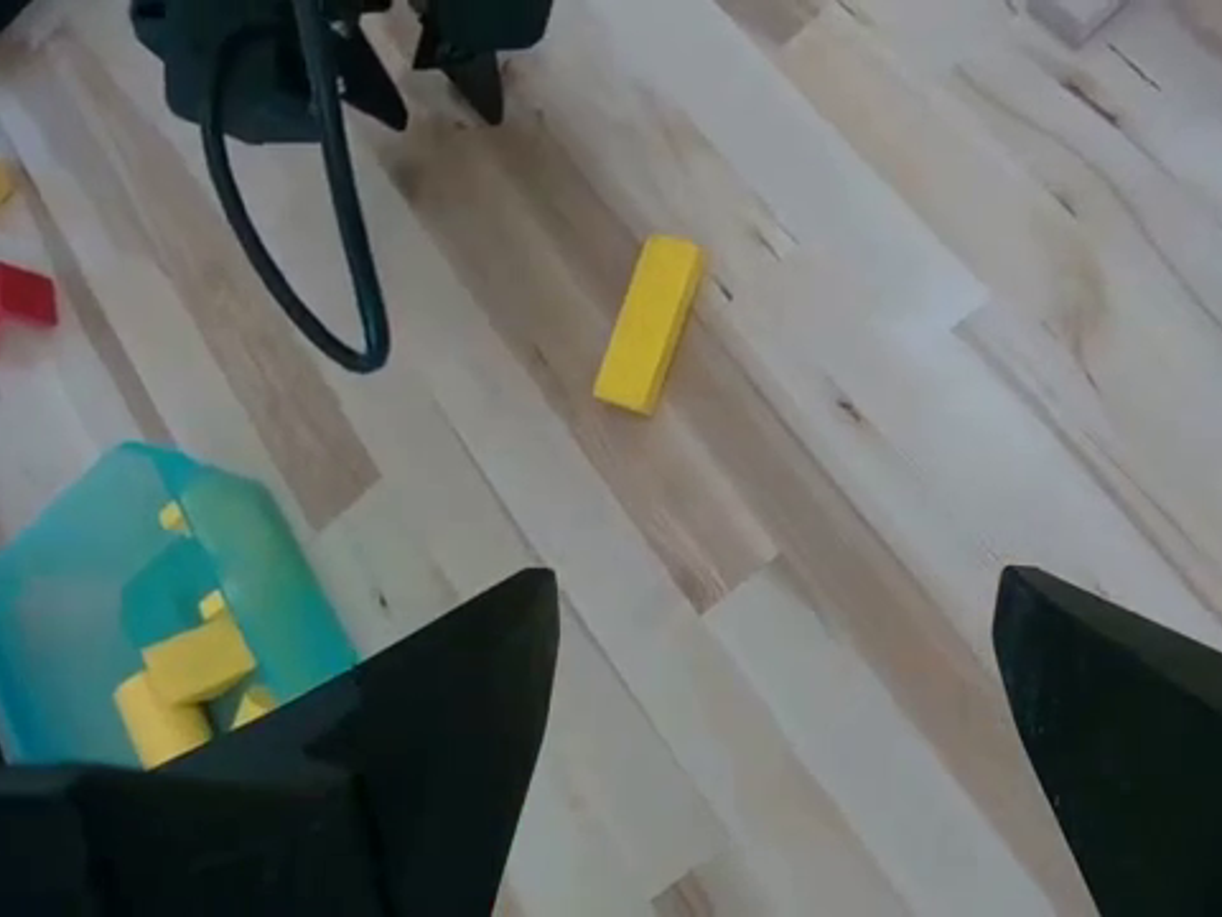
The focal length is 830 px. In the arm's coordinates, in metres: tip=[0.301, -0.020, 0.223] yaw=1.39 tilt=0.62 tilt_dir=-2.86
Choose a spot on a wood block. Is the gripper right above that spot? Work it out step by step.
Wood block: at (169, 729)
Going straight down, the gripper lands at: (911, 616)
Offset right in the picture ≈ -0.338 m
Offset up in the picture ≈ -0.052 m
Picture right, in the arm's axes = (cos(yaw), sin(yaw)) = (cos(1.39), sin(1.39)) = (0.180, 0.984)
Picture up, in the arm's axes = (-sin(yaw), cos(yaw)) = (-0.984, 0.180)
Move = offset right × picture right + offset up × picture up = -0.338 × (0.180, 0.984) + (-0.052) × (-0.984, 0.180) = (-0.010, -0.342) m
Target = tip + move = (0.301, -0.020) + (-0.010, -0.342) = (0.291, -0.362) m
Length of the move = √((-0.010)² + (-0.342)²) = 0.342 m
Lined up (within 0.02 m)? 0.342 ≥ 0.02, so no
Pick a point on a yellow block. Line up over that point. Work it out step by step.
Yellow block: at (660, 294)
Going straight down, the gripper lands at: (911, 616)
Offset right in the picture ≈ -0.097 m
Offset up in the picture ≈ 0.136 m
Picture right, in the arm's axes = (cos(yaw), sin(yaw)) = (cos(1.39), sin(1.39)) = (0.180, 0.984)
Picture up, in the arm's axes = (-sin(yaw), cos(yaw)) = (-0.984, 0.180)
Move = offset right × picture right + offset up × picture up = -0.097 × (0.180, 0.984) + 0.136 × (-0.984, 0.180) = (-0.151, -0.071) m
Target = tip + move = (0.301, -0.020) + (-0.151, -0.071) = (0.150, -0.091) m
Length of the move = √((-0.151)² + (-0.071)²) = 0.167 m
Already lined up (within 0.02 m)? 0.167 ≥ 0.02, so no
